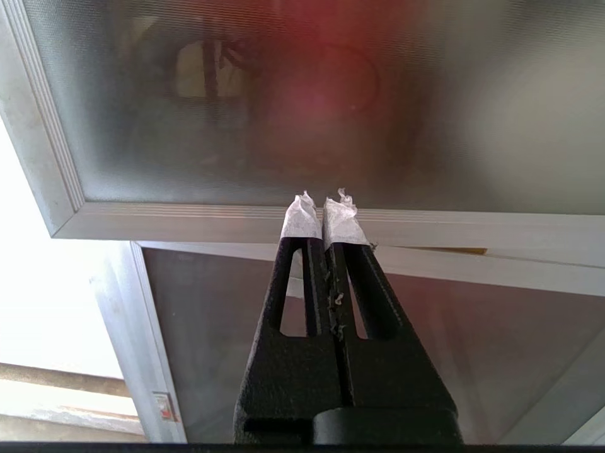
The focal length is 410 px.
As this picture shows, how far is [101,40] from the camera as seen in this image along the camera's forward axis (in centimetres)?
27.4

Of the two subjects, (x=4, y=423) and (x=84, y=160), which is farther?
(x=4, y=423)

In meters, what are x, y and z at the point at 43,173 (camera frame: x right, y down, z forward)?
(-0.225, -0.046, 0.340)

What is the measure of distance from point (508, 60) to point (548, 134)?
7.1 cm

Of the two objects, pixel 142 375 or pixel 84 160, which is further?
pixel 142 375

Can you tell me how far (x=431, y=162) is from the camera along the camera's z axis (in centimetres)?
32.1

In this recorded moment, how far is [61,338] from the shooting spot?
2.927 feet

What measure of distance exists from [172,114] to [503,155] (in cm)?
25.6

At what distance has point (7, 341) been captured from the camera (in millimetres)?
928

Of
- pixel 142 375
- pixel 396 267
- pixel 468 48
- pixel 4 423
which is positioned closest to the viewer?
pixel 468 48

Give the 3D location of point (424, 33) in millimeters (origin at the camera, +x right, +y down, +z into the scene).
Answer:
(78, -125, 264)

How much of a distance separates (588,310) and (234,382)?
410 mm

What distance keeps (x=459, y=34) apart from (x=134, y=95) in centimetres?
23.0

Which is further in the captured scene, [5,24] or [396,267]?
[396,267]

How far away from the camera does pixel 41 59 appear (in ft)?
0.92

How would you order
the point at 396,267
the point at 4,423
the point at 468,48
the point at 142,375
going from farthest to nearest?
the point at 4,423 > the point at 142,375 > the point at 396,267 > the point at 468,48

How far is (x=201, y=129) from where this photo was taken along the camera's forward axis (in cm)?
31.4

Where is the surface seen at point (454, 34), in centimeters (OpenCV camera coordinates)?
(9.7, -12.3, 26.3)

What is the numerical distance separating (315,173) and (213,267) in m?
0.14

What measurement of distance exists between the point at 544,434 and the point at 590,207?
1.350 ft

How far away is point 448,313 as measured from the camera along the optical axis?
16.46 inches

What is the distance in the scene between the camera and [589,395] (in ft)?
1.65

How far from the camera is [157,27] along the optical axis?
26.7cm
